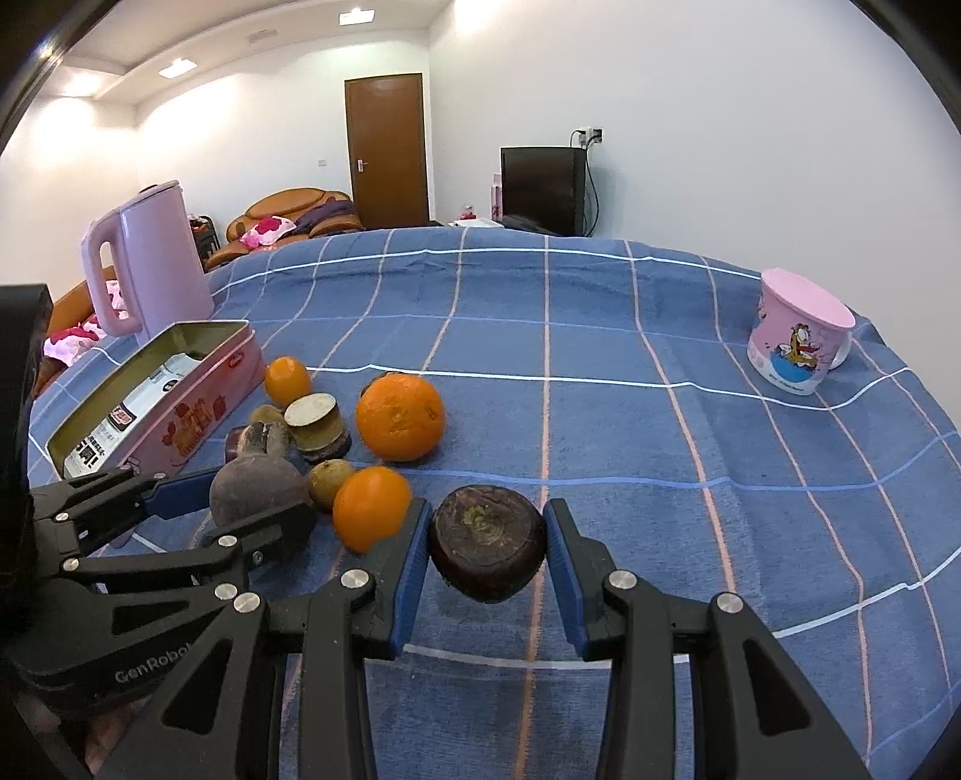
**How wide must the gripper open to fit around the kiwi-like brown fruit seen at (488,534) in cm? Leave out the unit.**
3.5

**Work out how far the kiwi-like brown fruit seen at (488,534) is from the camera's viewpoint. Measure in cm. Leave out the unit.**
10.4

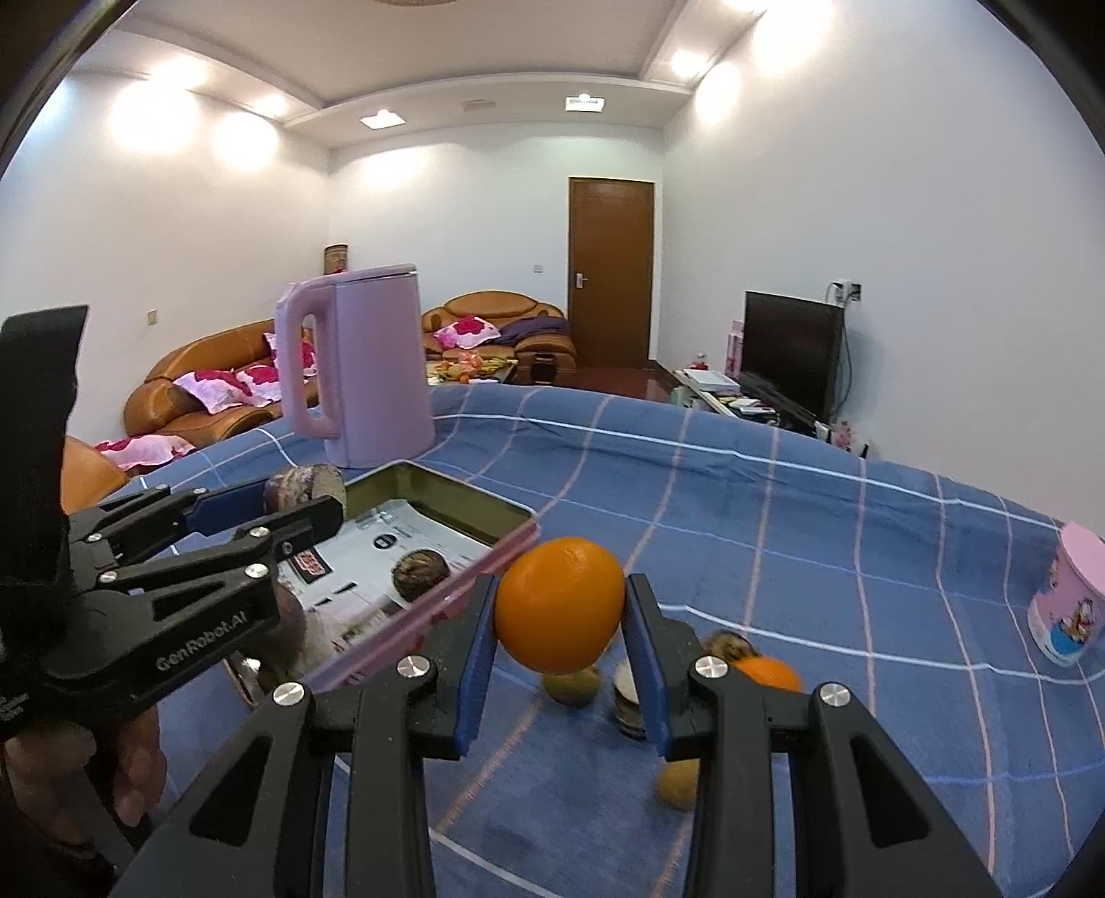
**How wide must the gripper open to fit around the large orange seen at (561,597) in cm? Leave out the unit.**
3.3

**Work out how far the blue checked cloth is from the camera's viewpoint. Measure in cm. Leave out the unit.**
25.1

